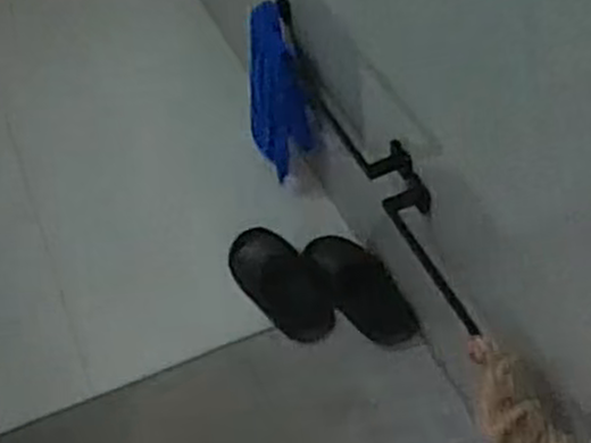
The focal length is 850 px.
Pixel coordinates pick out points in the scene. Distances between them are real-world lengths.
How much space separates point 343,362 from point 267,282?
19.6 cm

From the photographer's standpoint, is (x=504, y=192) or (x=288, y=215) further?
(x=288, y=215)

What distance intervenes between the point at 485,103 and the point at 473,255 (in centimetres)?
22.1

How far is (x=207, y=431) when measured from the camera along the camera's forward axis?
129.4 centimetres

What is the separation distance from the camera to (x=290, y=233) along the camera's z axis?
1.591 meters

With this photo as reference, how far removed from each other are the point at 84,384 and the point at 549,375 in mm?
744

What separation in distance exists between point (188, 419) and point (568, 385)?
1.852ft

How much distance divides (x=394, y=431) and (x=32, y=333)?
2.171ft

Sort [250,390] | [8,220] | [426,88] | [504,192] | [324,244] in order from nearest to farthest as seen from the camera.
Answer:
[504,192], [426,88], [250,390], [324,244], [8,220]

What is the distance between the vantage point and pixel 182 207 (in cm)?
167.6

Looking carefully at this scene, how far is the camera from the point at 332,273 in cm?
147.0

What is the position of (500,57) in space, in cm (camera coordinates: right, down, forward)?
(24.0, -19.3, 103.6)

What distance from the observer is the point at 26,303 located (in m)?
1.534

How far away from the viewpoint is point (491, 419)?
3.553ft

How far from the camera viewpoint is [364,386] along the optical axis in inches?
52.97

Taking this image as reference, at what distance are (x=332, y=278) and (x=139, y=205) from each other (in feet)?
1.502

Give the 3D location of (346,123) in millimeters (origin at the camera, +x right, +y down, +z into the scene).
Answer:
(85, -167, 1473)

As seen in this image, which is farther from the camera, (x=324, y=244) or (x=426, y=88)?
(x=324, y=244)

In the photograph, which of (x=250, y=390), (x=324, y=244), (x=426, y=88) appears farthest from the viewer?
(x=324, y=244)

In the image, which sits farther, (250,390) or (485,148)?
(250,390)

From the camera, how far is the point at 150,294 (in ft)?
5.055

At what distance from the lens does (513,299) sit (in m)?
1.124

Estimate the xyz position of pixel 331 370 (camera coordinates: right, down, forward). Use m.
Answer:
(0.056, 0.237, 1.362)
